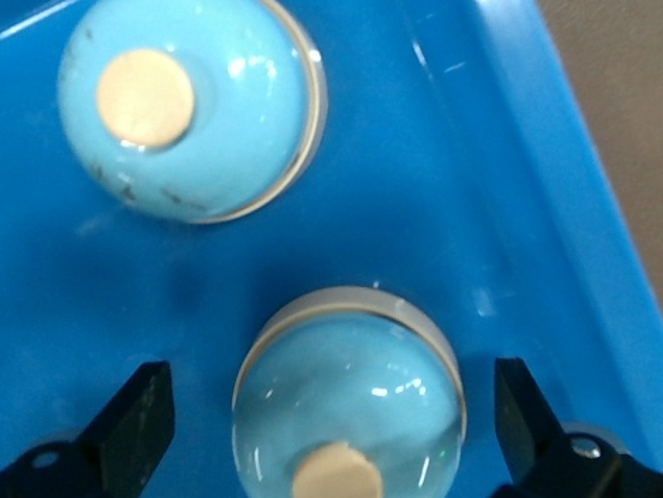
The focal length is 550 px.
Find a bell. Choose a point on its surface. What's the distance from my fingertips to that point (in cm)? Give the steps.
Where the fingertips would meet: at (333, 369), depth ≈ 16.4 cm
Bell: at (348, 403), depth ≈ 12.4 cm
Ahead = object depth − fingertip depth = 12.4 − 16.4 = -4.0 cm
Right of the fingertips ≈ 0.6 cm
Down from the fingertips ≈ -0.7 cm
Straight-line distance = √(ahead² + right² + down²) = √((-4.0)² + 0.6² + (-0.7)²) = 4.1 cm
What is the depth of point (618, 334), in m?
0.122
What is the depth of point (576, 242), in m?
0.120
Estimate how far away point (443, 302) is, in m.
0.154
